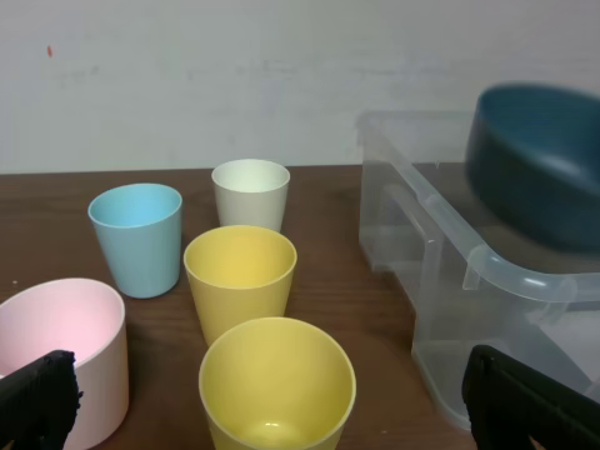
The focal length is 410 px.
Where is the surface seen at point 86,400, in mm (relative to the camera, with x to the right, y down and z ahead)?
(-115, 95, 209)

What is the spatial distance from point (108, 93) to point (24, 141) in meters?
0.140

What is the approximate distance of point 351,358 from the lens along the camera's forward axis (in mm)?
313

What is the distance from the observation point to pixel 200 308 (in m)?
0.271

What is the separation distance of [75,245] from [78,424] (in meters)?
0.242

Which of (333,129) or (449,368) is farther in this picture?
(333,129)

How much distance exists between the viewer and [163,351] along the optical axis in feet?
0.986

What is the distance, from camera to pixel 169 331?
0.318 meters

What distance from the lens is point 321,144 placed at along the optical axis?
0.602m

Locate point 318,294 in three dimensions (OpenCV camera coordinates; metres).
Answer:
(0.015, 0.063, 0.373)

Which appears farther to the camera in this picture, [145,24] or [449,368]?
[145,24]

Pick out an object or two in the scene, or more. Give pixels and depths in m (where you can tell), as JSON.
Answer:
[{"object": "yellow cup", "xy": [276, 383], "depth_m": 0.240}, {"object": "bowl", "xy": [566, 169]}]

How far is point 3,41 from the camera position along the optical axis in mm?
459

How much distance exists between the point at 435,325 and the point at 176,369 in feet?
0.602

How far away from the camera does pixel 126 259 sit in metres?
0.317

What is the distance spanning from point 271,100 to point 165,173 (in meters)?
0.183

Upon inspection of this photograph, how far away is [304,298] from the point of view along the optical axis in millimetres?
368

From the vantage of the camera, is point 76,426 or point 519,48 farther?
point 519,48
